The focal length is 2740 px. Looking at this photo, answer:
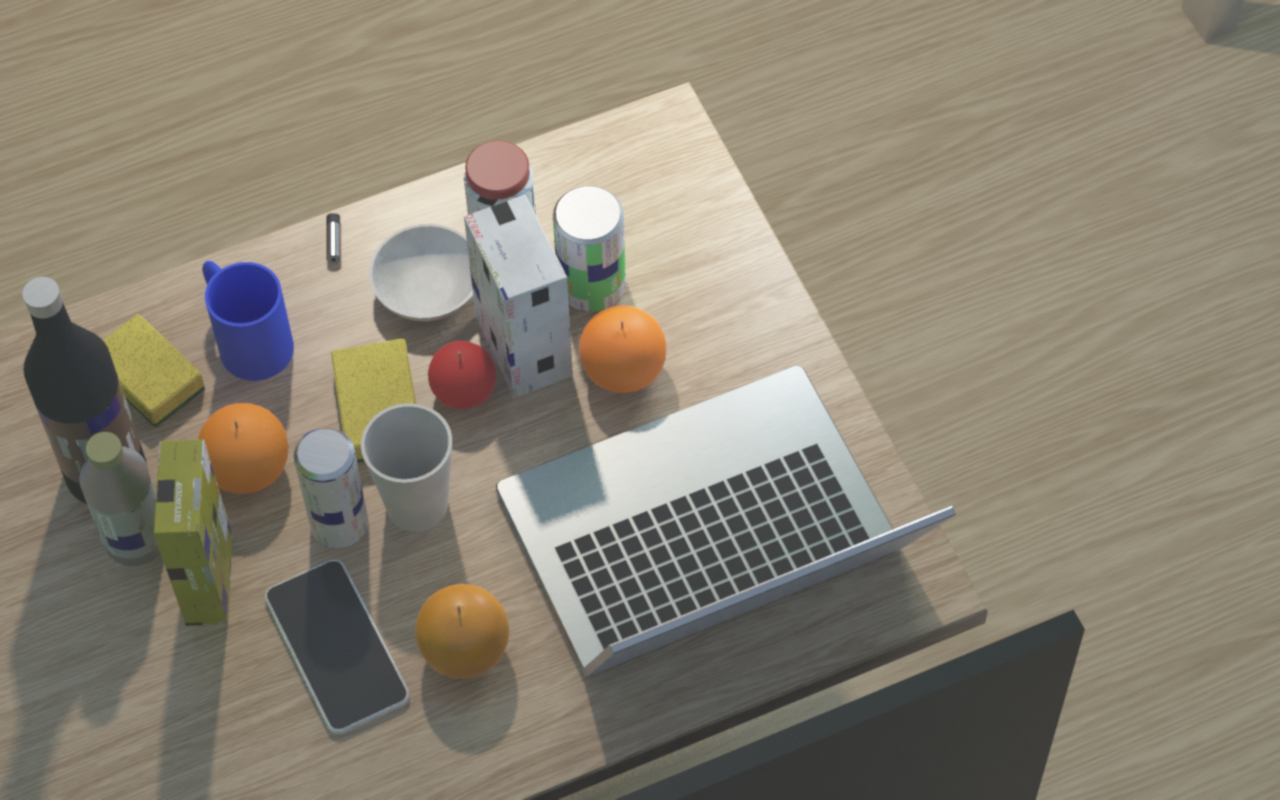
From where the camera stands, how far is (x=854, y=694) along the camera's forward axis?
3133mm

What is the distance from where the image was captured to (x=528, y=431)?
2.545m

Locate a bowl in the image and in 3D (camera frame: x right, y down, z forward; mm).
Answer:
(422,272), at (-209, -123, 2632)

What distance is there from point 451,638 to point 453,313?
370 mm

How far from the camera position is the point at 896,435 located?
330.9 cm

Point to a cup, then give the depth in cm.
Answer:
(410,456), 248.8 cm

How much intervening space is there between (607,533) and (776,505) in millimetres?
156

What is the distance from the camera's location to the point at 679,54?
3.611 metres

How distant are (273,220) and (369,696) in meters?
1.210

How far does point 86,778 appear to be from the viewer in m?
2.371

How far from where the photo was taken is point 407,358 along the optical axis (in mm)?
2552

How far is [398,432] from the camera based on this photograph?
245.5 centimetres

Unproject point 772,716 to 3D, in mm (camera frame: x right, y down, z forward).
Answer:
(151, 361, 3121)

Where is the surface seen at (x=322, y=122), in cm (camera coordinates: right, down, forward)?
(-41.3, -36.1, 356.1)

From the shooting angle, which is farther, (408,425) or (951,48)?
(951,48)

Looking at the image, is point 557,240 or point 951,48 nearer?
point 557,240

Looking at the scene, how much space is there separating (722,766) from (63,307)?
67.0 centimetres

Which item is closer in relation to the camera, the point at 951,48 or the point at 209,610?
the point at 209,610

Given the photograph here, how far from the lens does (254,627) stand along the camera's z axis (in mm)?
2444
